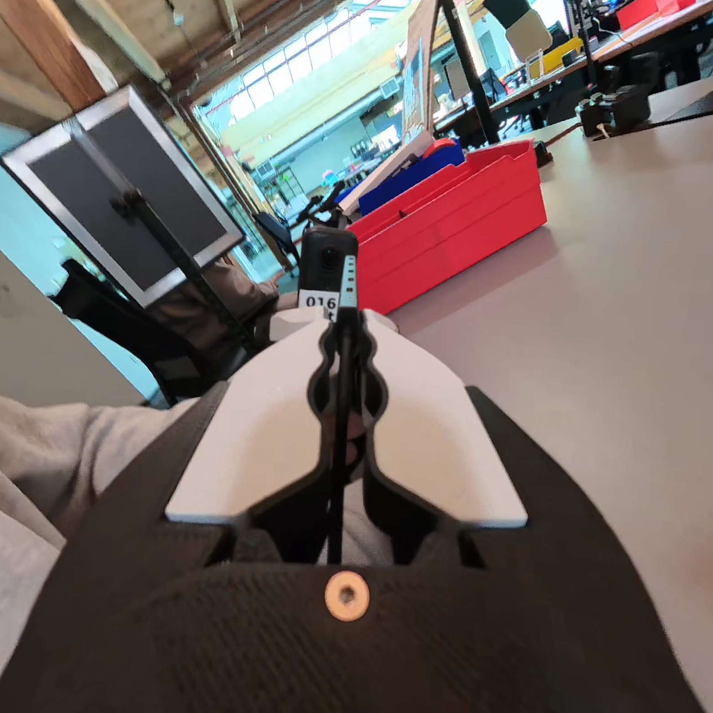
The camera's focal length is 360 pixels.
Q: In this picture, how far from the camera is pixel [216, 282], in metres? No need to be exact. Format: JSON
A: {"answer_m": 1.13}
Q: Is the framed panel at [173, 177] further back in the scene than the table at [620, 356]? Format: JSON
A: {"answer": true}
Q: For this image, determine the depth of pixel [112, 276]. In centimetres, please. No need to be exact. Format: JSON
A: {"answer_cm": 65}
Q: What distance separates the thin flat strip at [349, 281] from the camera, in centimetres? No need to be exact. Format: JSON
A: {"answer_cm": 15}
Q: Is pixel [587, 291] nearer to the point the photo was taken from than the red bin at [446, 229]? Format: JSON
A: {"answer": true}
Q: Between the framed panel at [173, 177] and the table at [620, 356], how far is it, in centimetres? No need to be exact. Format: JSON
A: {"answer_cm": 74}
